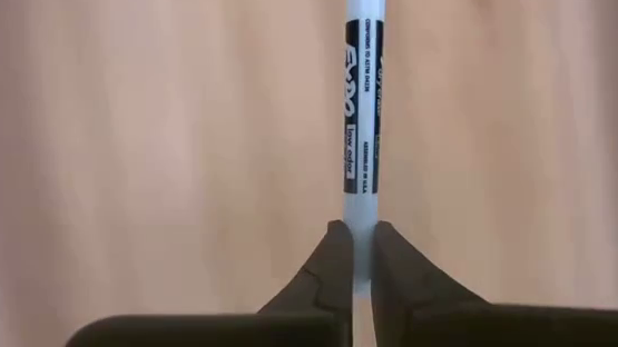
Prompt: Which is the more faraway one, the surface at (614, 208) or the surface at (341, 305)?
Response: The surface at (614, 208)

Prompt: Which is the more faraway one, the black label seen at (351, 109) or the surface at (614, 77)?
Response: The surface at (614, 77)

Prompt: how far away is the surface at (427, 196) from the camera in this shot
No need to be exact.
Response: 6 inches

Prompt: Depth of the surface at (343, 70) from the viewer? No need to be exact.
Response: 6 inches

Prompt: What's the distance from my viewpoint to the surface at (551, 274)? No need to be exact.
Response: 6 inches

